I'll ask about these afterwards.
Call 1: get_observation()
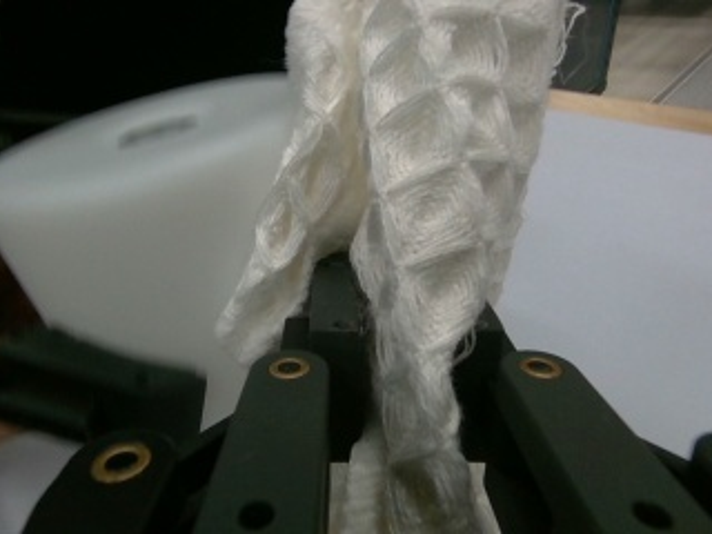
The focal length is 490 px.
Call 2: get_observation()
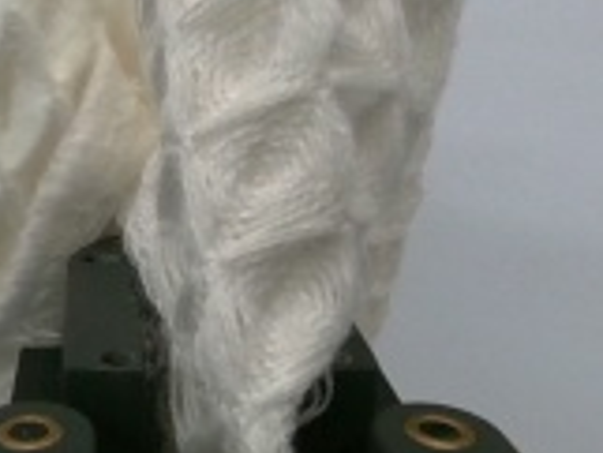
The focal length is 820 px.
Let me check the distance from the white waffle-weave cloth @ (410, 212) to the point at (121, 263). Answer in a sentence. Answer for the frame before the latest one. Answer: In the real scene, the white waffle-weave cloth @ (410, 212) and the point at (121, 263) are separated by 0.067 meters, point to point.
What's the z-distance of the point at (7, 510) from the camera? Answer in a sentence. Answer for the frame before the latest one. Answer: The photo places the point at (7, 510) at a depth of 0.198 meters.
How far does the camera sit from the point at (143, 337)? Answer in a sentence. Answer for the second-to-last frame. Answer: The estimated depth of the point at (143, 337) from the camera is 0.113 meters.
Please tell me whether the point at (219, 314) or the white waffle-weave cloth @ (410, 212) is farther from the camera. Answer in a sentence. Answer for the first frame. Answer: Seen from the camera, of the point at (219, 314) and the white waffle-weave cloth @ (410, 212) the further one is the point at (219, 314).
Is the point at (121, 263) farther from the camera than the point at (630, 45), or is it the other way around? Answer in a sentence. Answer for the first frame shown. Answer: When the point at (121, 263) and the point at (630, 45) are compared by camera distance, the farther is the point at (630, 45).
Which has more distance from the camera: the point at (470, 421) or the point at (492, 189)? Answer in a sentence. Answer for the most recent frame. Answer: Of the two, the point at (492, 189) and the point at (470, 421), the farther is the point at (492, 189).
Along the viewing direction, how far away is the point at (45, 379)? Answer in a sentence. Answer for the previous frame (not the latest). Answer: From where the picture was taken, the point at (45, 379) is about 0.097 meters away.
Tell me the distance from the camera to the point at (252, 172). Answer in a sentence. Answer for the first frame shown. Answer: The z-distance from the camera to the point at (252, 172) is 0.090 meters.
